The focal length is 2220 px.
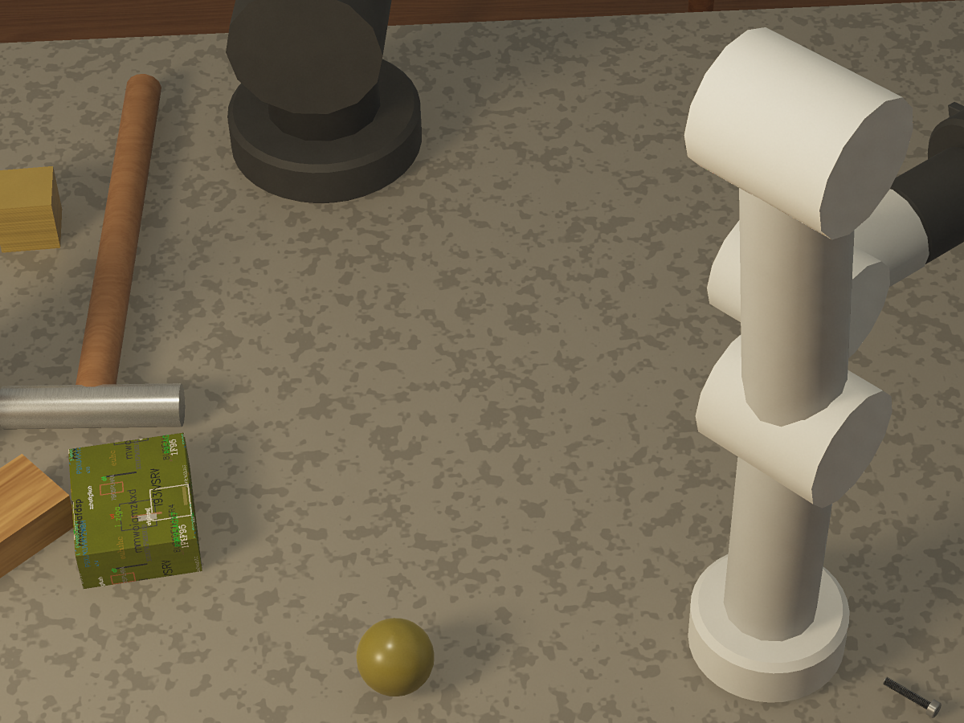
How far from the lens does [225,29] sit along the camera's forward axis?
9.328ft

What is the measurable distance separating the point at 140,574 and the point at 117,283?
22.7 centimetres

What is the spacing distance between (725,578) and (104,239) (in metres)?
0.485

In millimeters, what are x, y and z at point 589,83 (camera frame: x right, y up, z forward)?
(77, 200, 1593)

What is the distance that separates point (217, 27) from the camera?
2.846m

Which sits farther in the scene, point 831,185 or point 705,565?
point 705,565

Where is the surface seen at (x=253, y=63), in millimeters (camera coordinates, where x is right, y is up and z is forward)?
(-148, 193, 1435)

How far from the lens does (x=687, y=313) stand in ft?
4.691

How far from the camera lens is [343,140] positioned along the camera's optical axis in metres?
1.501

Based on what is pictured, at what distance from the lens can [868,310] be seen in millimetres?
1188

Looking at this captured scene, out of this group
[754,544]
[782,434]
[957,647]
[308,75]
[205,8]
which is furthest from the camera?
[205,8]

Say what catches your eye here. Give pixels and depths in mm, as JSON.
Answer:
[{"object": "box", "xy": [133, 511], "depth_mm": 1282}, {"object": "bolt", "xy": [914, 697], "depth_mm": 1213}]

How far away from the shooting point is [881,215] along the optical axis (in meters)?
1.190

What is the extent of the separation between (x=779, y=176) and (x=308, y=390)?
524 millimetres

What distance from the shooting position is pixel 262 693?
4.038 ft

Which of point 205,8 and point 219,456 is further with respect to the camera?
point 205,8

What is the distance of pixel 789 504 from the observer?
3.685 feet

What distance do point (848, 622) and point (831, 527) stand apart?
98 mm
